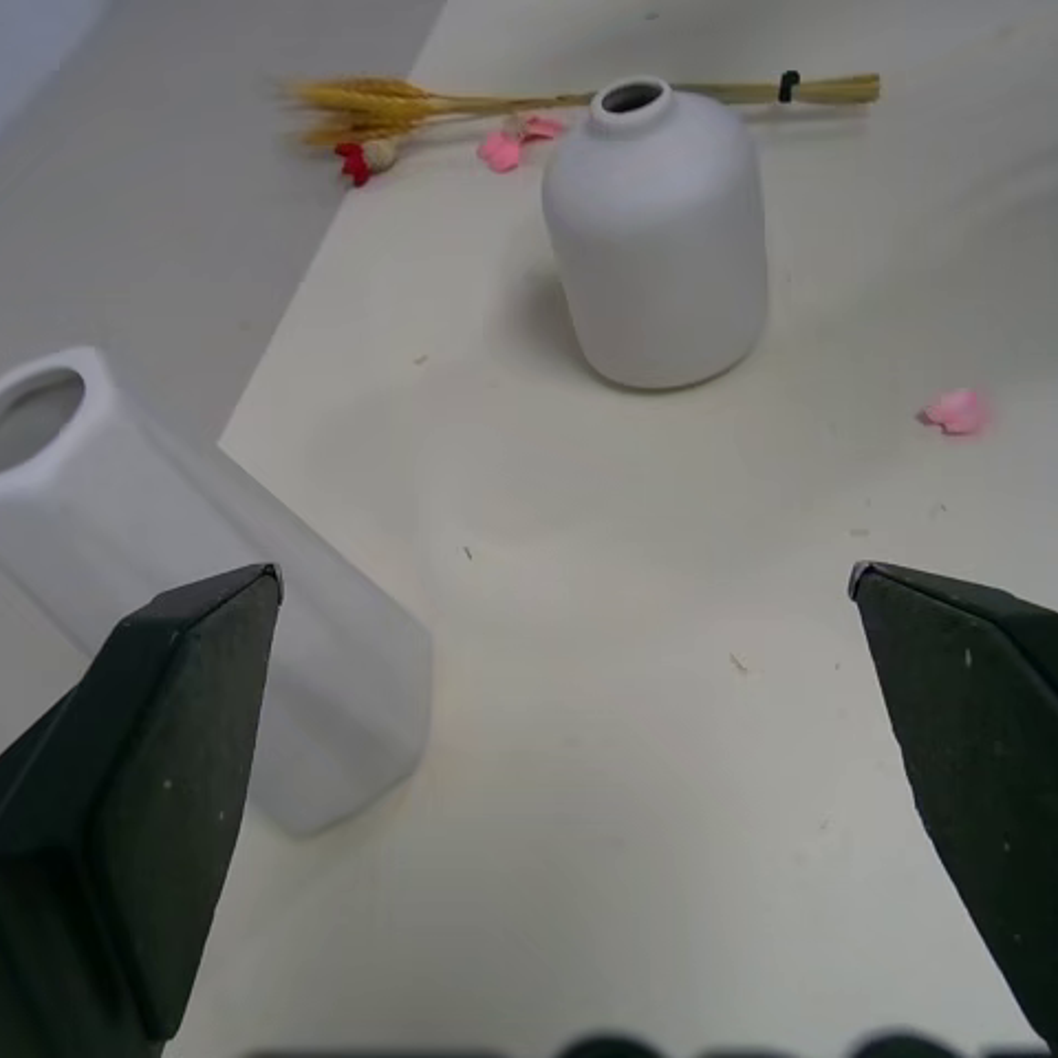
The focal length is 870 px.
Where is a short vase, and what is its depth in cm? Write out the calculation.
Pixel: (653, 232)
Edges: (644, 75), (665, 388)
Apparent size = sqrt((665 - 644)^2 + (388 - 75)^2) = 314 px
True size: about 10.2 cm
Distance = focal length * true size / apparent size = 870 * 10.2 / 314 = 28.3 cm
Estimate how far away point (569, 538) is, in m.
0.295
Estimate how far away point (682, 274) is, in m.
0.280
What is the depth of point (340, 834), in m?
0.257
